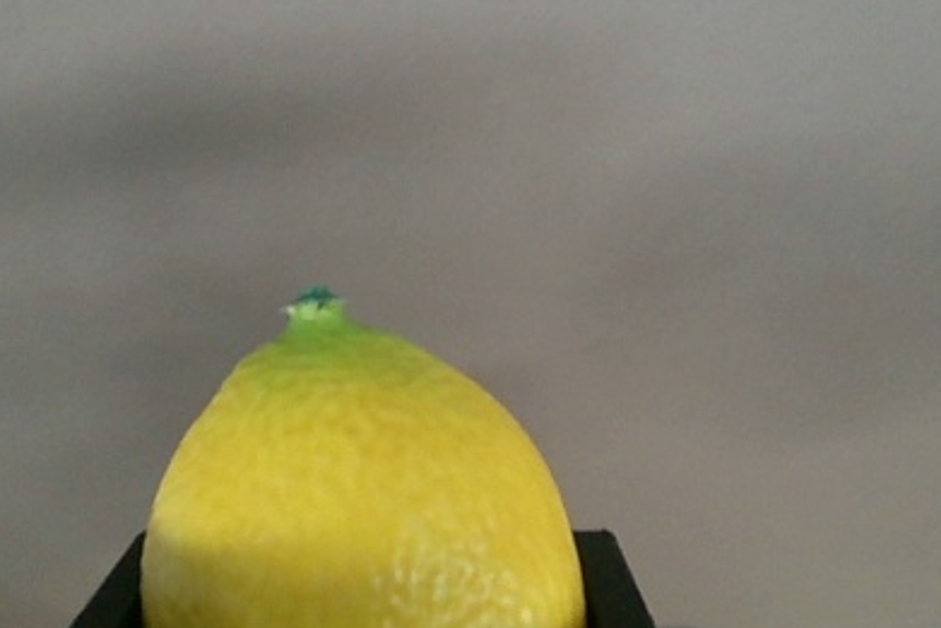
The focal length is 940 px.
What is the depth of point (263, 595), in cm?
12.0
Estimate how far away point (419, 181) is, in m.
0.25
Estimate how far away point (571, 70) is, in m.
0.23
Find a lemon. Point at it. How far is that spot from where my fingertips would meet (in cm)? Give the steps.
Where the fingertips would meet: pixel (377, 561), depth ≈ 16.4 cm
Lemon: pixel (362, 590), depth ≈ 11.9 cm
Ahead = object depth - fingertip depth = 11.9 - 16.4 = -4.5 cm
Right of the fingertips ≈ 0.1 cm
Down from the fingertips ≈ -1.3 cm
Total distance = √(ahead² + right² + down²) = √((-4.5)² + 0.1² + (-1.3)²) = 4.7 cm
